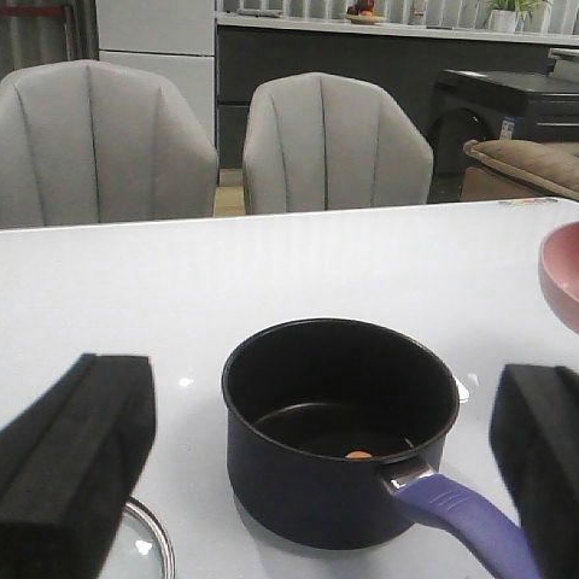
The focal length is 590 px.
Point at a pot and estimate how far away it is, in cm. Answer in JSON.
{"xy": [341, 404], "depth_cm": 52.1}
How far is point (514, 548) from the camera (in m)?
0.294
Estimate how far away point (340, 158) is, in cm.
144.2
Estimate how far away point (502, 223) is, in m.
1.025
